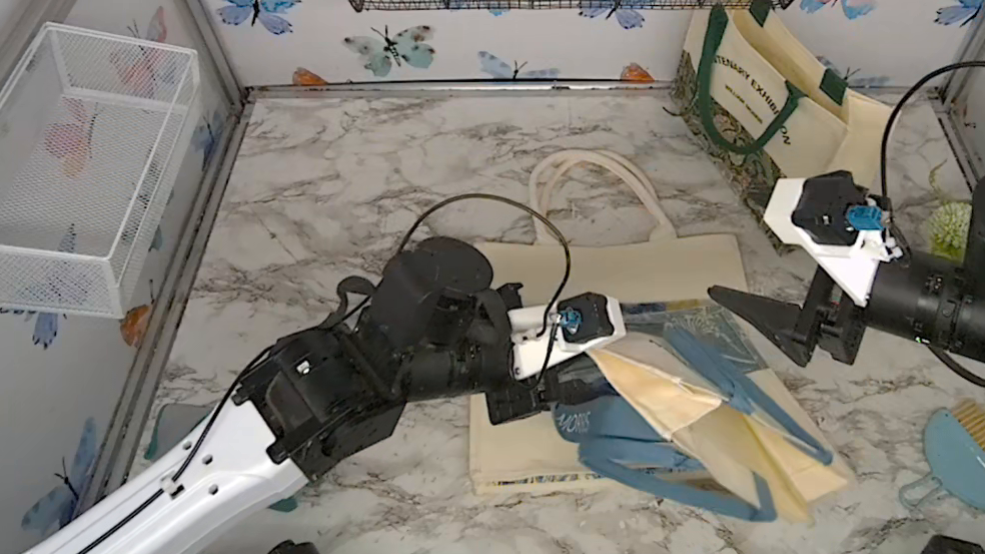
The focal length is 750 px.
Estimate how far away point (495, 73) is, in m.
1.27
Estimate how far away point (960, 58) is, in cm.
120.7
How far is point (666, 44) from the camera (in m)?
1.19
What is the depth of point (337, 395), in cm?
47.6
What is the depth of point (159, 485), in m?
0.44
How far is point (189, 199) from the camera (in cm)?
115.5
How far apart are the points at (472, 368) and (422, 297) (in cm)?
10.3
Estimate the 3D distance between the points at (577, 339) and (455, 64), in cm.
79.6
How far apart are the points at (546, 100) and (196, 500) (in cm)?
87.7
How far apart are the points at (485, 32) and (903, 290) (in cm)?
84.4
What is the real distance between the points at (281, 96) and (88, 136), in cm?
37.0
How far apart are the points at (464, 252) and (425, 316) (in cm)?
5.4
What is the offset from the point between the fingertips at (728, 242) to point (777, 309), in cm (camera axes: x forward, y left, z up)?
-7.0, -1.5, -3.5
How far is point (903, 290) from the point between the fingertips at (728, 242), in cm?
12.6
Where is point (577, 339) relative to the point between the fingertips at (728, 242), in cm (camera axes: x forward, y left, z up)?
-1.4, 11.1, -6.7
